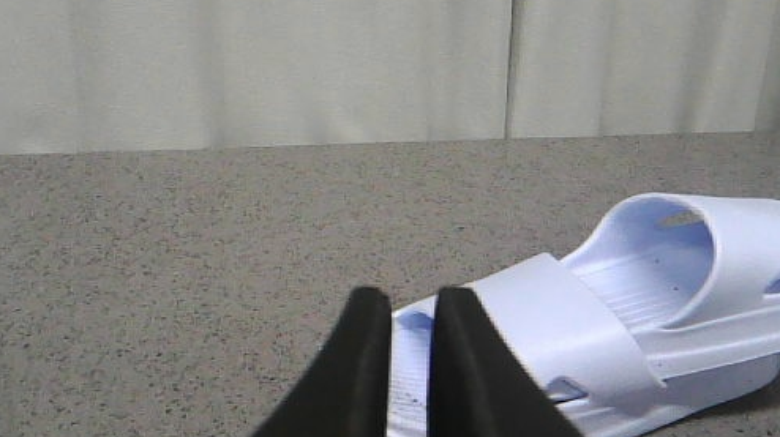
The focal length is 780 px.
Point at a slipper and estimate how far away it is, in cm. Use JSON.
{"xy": [660, 322], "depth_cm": 33.8}
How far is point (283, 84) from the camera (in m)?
0.641
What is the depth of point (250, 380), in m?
0.383
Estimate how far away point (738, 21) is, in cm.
72.7
